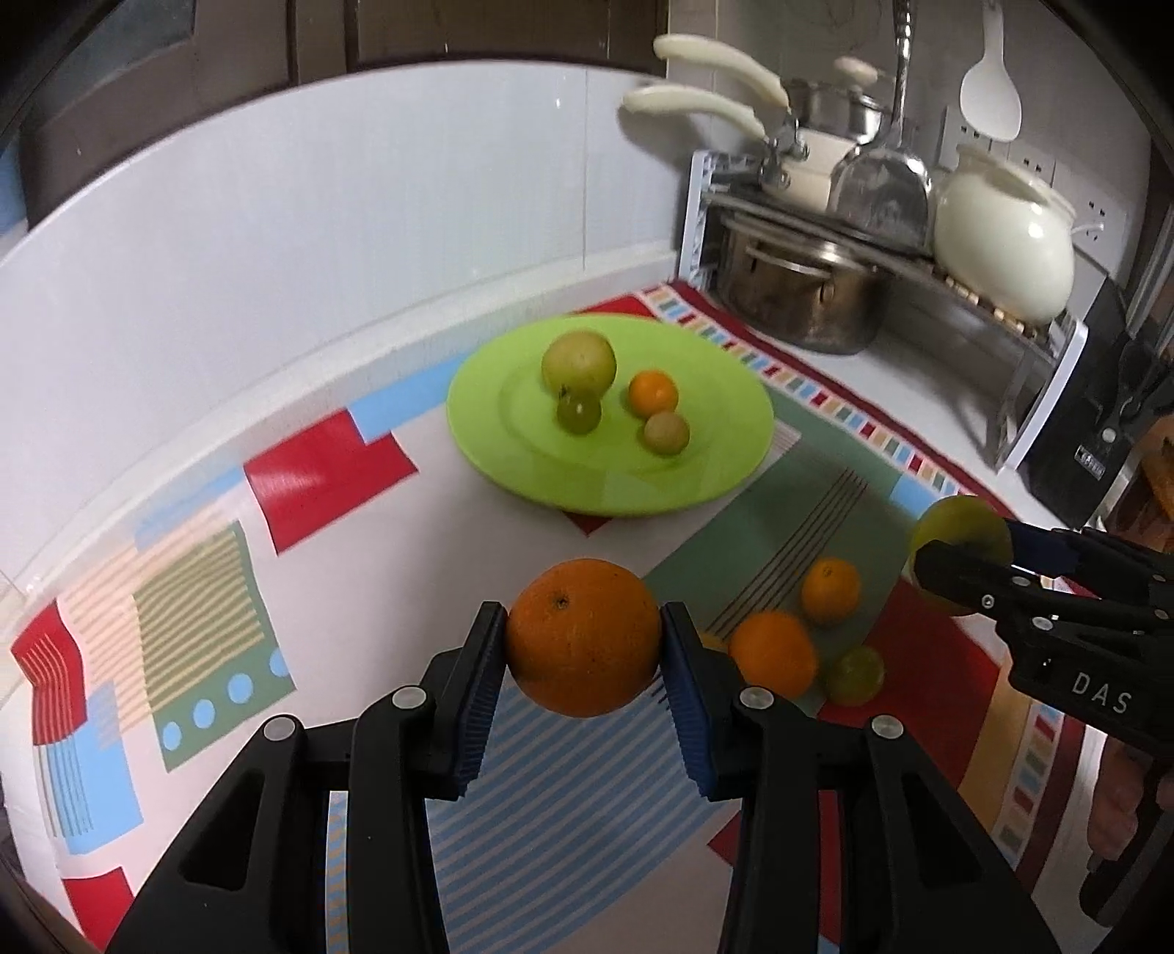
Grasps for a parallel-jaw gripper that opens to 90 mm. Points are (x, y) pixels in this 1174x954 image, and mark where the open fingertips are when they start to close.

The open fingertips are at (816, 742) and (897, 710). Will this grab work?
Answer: No

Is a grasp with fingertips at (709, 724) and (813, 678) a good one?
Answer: No

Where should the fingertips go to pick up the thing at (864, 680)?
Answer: [[806, 738], [879, 641]]

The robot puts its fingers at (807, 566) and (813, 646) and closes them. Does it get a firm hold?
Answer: Yes

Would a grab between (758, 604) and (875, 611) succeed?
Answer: Yes

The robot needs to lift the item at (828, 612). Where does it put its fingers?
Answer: [[776, 600], [861, 610]]

